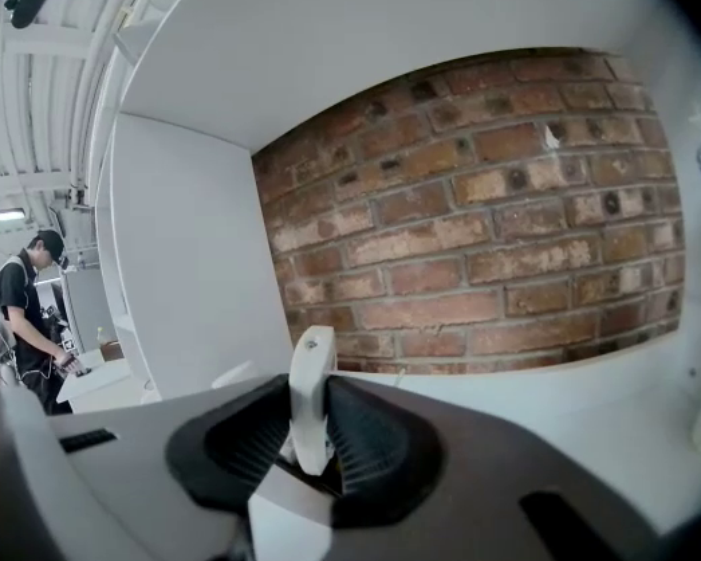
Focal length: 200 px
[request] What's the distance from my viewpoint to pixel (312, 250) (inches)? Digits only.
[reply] 15.3
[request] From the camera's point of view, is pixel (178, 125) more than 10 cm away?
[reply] yes
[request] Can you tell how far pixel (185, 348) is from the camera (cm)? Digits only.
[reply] 17.0
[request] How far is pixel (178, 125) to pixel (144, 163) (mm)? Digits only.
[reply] 87
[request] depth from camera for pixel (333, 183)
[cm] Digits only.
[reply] 34.5
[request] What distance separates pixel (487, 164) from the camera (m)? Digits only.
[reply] 0.257
